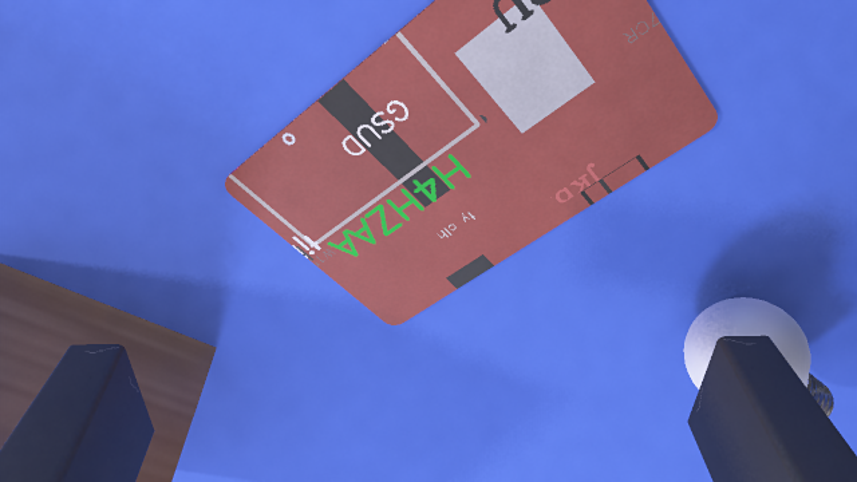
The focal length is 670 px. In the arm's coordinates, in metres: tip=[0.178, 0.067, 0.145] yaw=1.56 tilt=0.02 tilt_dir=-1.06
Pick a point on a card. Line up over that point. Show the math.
Card: pixel (472, 142)
Where the gripper would land: (423, 194)
Offset right in the image ≈ 0.009 m
Offset up in the image ≈ 0.012 m
Image right, in the arm's axes = (cos(yaw), sin(yaw)) = (cos(1.56), sin(1.56)) = (0.011, 1.000)
Image up, in the arm's axes = (-sin(yaw), cos(yaw)) = (-1.000, 0.011)
Move = offset right × image right + offset up × image up = 0.009 × (0.011, 1.000) + 0.012 × (-1.000, 0.011) = (-0.012, 0.009) m
Target = tip + move = (0.178, 0.067) + (-0.012, 0.009) = (0.166, 0.076) m
Distance to move = √((-0.012)² + 0.009²) = 0.015 m
Lined up already (within 0.02 m)? 0.015 < 0.02, so yes
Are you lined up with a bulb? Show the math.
Bulb: pixel (751, 323)
Where the gripper would land: (423, 194)
Offset right in the image ≈ 0.069 m
Offset up in the image ≈ -0.022 m
Image right, in the arm's axes = (cos(yaw), sin(yaw)) = (cos(1.56), sin(1.56)) = (0.011, 1.000)
Image up, in the arm's axes = (-sin(yaw), cos(yaw)) = (-1.000, 0.011)
Move = offset right × image right + offset up × image up = 0.069 × (0.011, 1.000) + (-0.022) × (-1.000, 0.011) = (0.023, 0.069) m
Target = tip + move = (0.178, 0.067) + (0.023, 0.069) = (0.201, 0.136) m
Distance to move = √(0.023² + 0.069²) = 0.073 m
Lined up (within 0.02 m)? 0.073 ≥ 0.02, so no
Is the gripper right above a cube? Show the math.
Cube: pixel (83, 319)
Where the gripper would land: (423, 194)
Offset right in the image ≈ -0.077 m
Offset up in the image ≈ -0.030 m
Image right, in the arm's axes = (cos(yaw), sin(yaw)) = (cos(1.56), sin(1.56)) = (0.011, 1.000)
Image up, in the arm's axes = (-sin(yaw), cos(yaw)) = (-1.000, 0.011)
Move = offset right × image right + offset up × image up = -0.077 × (0.011, 1.000) + (-0.030) × (-1.000, 0.011) = (0.029, -0.077) m
Target = tip + move = (0.178, 0.067) + (0.029, -0.077) = (0.207, -0.010) m
Distance to move = √(0.029² + (-0.077)²) = 0.082 m
Lined up (within 0.02 m)? 0.082 ≥ 0.02, so no
